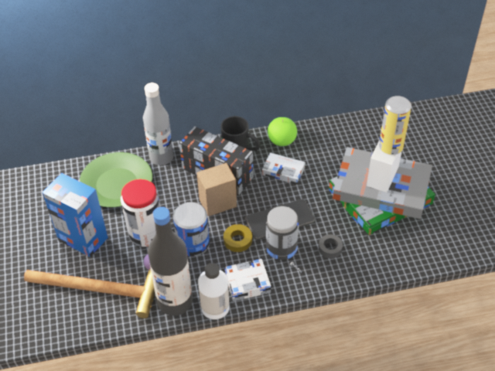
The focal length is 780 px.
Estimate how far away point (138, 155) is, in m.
1.950
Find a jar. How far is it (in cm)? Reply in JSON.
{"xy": [140, 210], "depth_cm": 166.4}
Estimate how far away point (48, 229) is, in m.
1.803
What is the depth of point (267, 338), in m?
2.563
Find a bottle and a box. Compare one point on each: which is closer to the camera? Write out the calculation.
Bottle: pixel (169, 267), depth ≈ 151.1 cm
Box: pixel (283, 168), depth ≈ 188.6 cm
Compare the depths: 151.1 < 188.6
Closer: bottle
